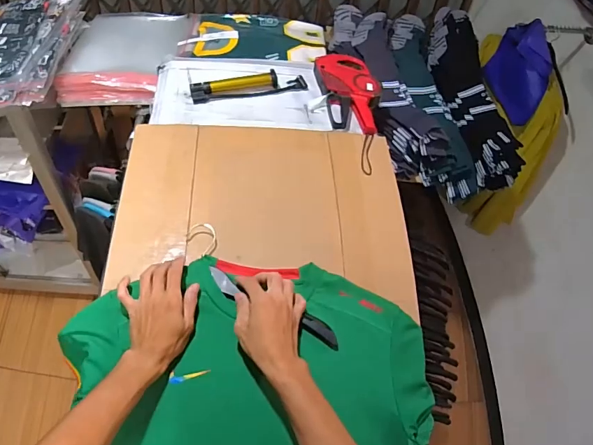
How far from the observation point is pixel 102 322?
562 millimetres

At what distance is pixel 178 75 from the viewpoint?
2.936ft

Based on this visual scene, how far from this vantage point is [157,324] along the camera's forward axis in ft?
1.779

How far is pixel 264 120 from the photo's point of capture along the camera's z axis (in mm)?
870

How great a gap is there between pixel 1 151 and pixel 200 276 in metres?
0.661

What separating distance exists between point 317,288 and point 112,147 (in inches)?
38.29

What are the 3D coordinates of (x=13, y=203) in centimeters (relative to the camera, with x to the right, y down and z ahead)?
(-83.1, -7.5, 108.2)

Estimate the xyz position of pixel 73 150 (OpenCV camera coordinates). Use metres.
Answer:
(-0.697, -0.246, 1.229)

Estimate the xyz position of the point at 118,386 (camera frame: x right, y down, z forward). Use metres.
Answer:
(-0.206, 0.196, 0.453)

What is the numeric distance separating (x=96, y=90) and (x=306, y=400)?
2.833 feet

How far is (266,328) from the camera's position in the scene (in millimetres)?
544

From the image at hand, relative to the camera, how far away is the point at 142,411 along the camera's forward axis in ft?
1.698

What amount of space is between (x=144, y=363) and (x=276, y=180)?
398 millimetres

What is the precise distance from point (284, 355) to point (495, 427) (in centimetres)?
147.1

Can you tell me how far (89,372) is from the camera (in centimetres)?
53.4

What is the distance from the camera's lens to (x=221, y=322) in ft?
1.959

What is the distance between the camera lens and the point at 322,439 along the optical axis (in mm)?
458
